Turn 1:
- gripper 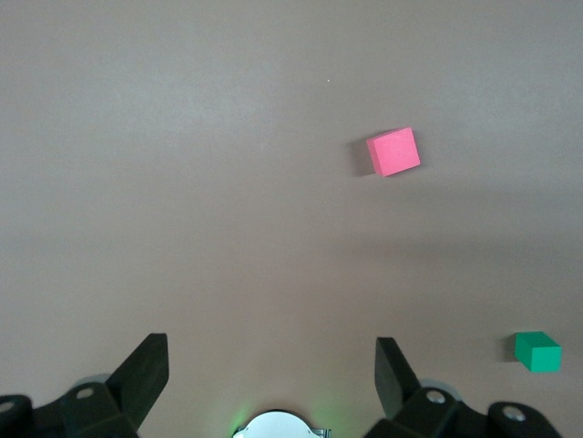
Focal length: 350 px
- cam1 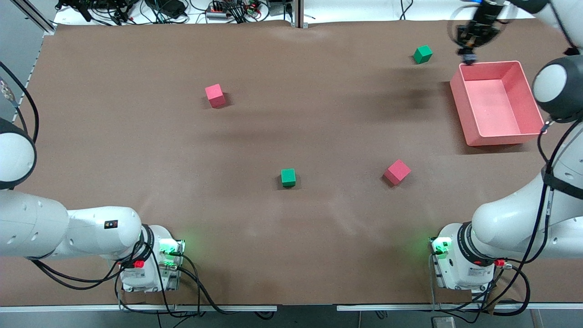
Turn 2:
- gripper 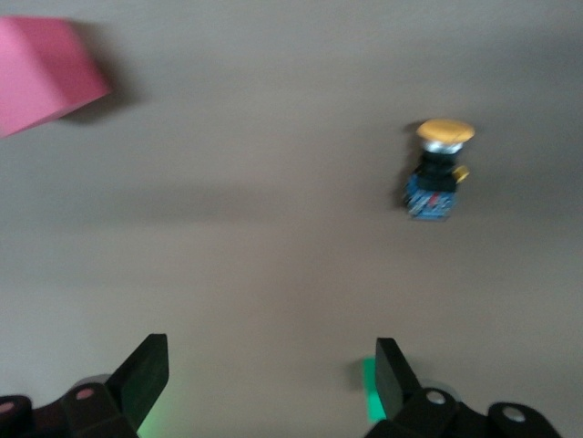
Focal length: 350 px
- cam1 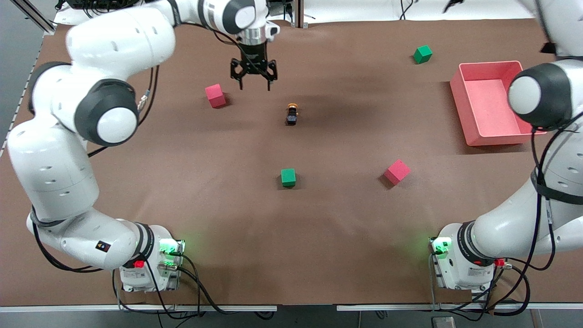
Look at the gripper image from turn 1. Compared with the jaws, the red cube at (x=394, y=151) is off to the right.
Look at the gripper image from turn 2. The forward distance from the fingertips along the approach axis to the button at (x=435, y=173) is 13 cm.
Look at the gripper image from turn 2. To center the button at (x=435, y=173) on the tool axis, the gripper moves 12 cm to the right and 9 cm up.
